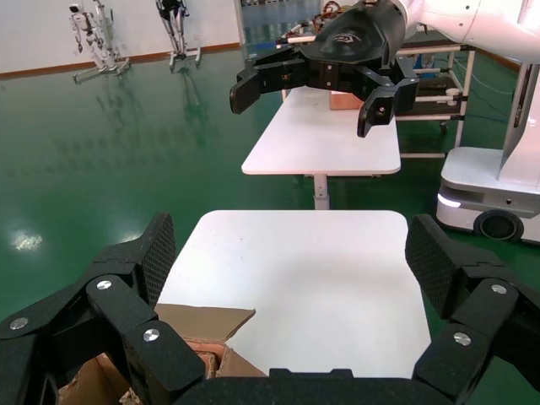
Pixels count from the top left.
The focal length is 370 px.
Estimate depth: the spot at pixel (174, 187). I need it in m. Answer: approximately 2.147 m
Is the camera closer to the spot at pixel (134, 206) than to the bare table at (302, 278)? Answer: no
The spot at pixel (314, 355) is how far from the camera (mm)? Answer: approximately 647 mm
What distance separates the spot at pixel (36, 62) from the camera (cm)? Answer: approximately 436.8 cm
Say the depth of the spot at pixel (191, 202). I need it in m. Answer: approximately 2.018 m
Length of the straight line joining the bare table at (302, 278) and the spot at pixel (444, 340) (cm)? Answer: approximately 72.5 cm
